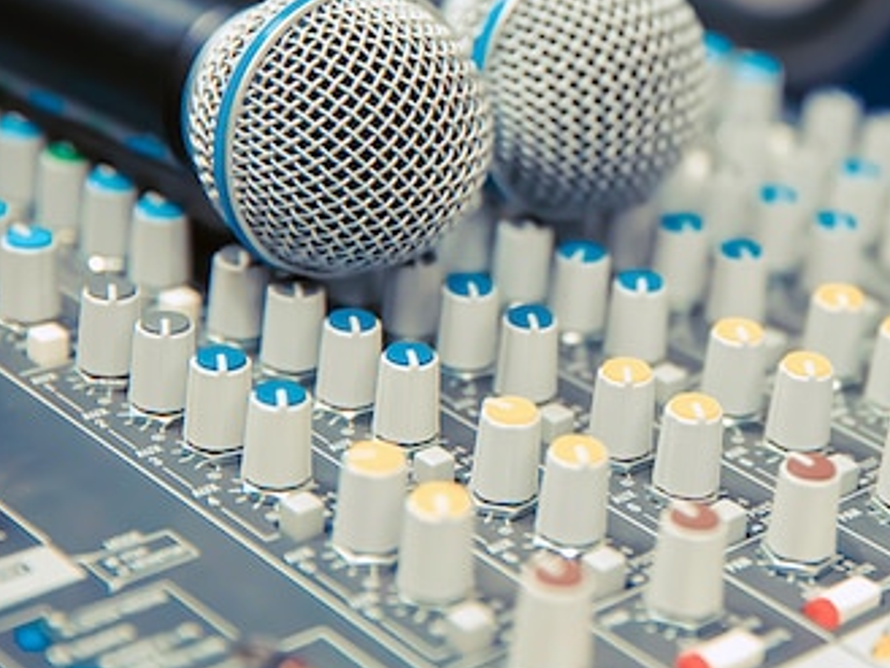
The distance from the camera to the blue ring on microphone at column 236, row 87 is 518 mm.
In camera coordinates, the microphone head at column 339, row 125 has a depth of 522 mm.
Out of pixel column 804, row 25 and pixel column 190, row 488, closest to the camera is pixel column 190, row 488.
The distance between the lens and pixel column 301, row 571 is 472 mm.
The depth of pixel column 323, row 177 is 522 mm.
